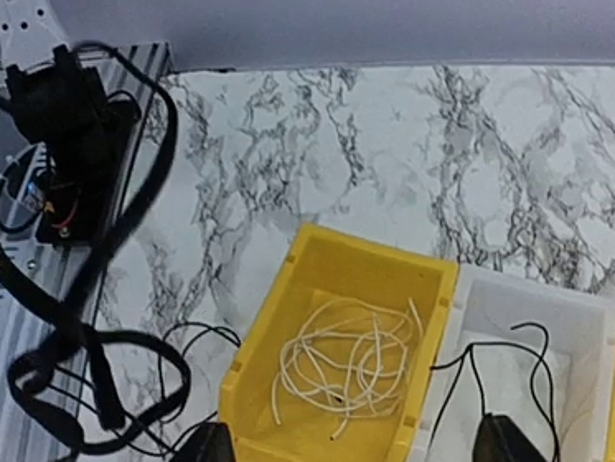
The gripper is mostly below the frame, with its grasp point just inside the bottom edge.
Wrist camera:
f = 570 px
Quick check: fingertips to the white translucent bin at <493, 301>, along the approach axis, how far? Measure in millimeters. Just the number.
246
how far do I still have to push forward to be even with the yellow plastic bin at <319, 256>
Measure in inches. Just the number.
11.4
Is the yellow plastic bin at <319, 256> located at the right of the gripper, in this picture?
No
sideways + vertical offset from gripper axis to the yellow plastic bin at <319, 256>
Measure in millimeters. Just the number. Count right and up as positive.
-23, -163
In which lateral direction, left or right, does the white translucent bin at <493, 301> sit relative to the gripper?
right
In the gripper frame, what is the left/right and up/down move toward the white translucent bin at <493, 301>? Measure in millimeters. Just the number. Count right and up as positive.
103, -174
